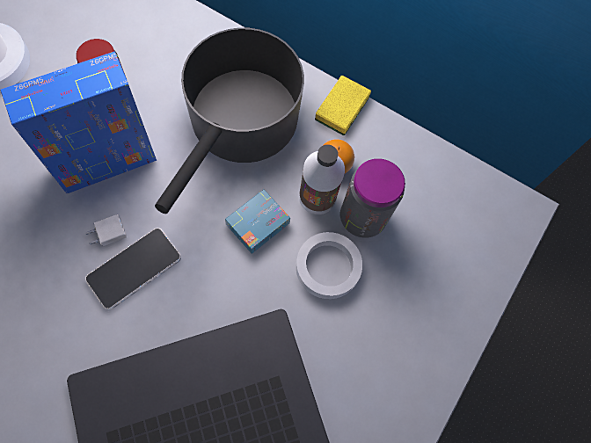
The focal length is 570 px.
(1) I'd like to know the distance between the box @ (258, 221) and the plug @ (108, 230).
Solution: 9.6 inches.
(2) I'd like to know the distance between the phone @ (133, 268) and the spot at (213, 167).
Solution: 8.7 inches.
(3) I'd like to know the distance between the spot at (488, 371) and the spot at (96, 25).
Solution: 56.6 inches.
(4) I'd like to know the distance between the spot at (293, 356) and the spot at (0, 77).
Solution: 27.7 inches.
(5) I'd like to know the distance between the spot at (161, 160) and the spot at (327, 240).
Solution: 12.7 inches.
